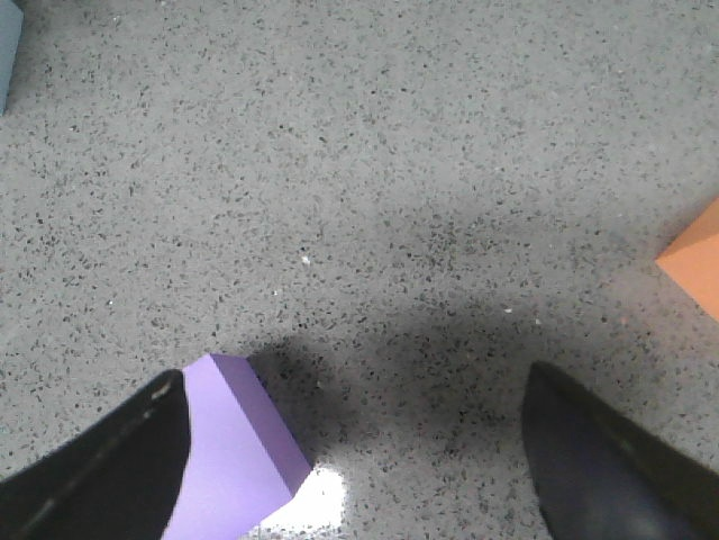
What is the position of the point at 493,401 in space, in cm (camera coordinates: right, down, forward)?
(6.3, 6.5, 25.2)

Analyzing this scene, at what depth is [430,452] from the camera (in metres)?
0.25

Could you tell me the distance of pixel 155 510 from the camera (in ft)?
0.32

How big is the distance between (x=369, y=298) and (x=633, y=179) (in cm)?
14.2

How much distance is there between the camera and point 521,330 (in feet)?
0.85

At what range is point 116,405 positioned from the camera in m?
0.26

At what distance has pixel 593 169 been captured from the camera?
27.5cm

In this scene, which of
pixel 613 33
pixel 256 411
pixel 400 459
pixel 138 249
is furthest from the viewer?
pixel 613 33

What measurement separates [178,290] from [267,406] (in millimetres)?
73

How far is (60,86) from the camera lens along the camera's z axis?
0.954 ft

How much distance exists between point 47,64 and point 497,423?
0.950ft

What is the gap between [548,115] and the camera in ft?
0.93

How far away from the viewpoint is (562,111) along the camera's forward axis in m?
0.28

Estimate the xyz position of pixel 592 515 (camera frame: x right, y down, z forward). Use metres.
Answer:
(0.037, 0.041, 0.088)

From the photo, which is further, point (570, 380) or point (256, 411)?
point (256, 411)

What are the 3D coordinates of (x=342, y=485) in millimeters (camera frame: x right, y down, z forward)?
(-6, 101, 246)

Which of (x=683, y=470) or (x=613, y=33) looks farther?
(x=613, y=33)

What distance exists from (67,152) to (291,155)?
0.11m

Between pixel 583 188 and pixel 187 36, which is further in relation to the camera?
pixel 187 36

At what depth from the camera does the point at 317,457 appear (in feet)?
0.81

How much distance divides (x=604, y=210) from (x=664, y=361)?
0.244 ft

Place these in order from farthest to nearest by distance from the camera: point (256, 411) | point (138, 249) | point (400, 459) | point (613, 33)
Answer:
point (613, 33)
point (138, 249)
point (400, 459)
point (256, 411)
